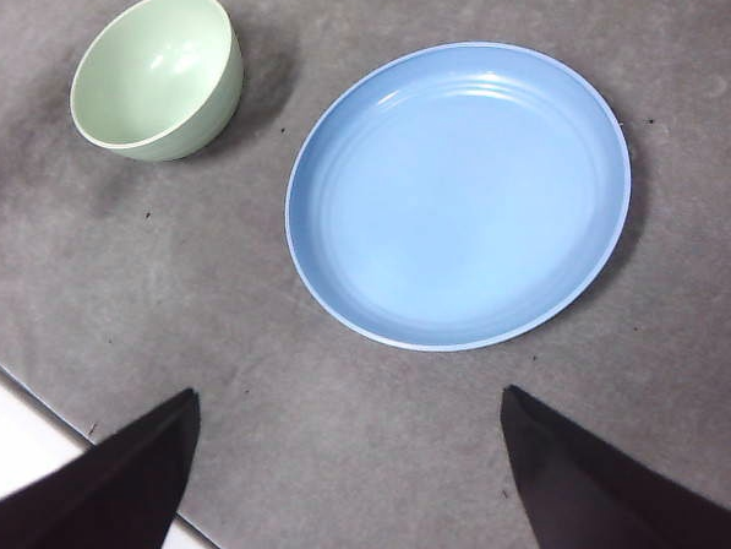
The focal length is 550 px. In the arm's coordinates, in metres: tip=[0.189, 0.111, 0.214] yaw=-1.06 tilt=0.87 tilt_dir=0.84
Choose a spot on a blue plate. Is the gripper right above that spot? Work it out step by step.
Blue plate: at (459, 188)
Going straight down, the gripper lands at: (480, 479)
Error right in the image ≈ 0.005 m, after correcting for the viewing angle (in raw pixels, the point is left of the landing spot)
Error up in the image ≈ 0.170 m
Image right, in the arm's axes = (cos(yaw), sin(yaw)) = (cos(-1.06), sin(-1.06)) = (0.489, -0.872)
Image up, in the arm's axes = (-sin(yaw), cos(yaw)) = (0.872, 0.489)
Move = error right · image right + error up · image up = 0.005 · (0.489, -0.872) + 0.170 · (0.872, 0.489) = (0.151, 0.079) m
Target = tip + move = (0.189, 0.111) + (0.151, 0.079) = (0.340, 0.190) m
Length of the move = √(0.151² + 0.079²) = 0.170 m
Lined up (within 0.02 m)? 0.170 ≥ 0.02, so no
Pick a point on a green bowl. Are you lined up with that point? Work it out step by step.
Green bowl: at (156, 91)
Going straight down, the gripper lands at: (480, 479)
Error right in the image ≈ -0.233 m
Error up in the image ≈ 0.306 m
Image right, in the arm's axes = (cos(yaw), sin(yaw)) = (cos(-1.06), sin(-1.06)) = (0.489, -0.872)
Image up, in the arm's axes = (-sin(yaw), cos(yaw)) = (0.872, 0.489)
Move = error right · image right + error up · image up = -0.233 · (0.489, -0.872) + 0.306 · (0.872, 0.489) = (0.153, 0.353) m
Target = tip + move = (0.189, 0.111) + (0.153, 0.353) = (0.342, 0.464) m
Length of the move = √(0.153² + 0.353²) = 0.385 m
Lined up (within 0.02 m)? 0.385 ≥ 0.02, so no
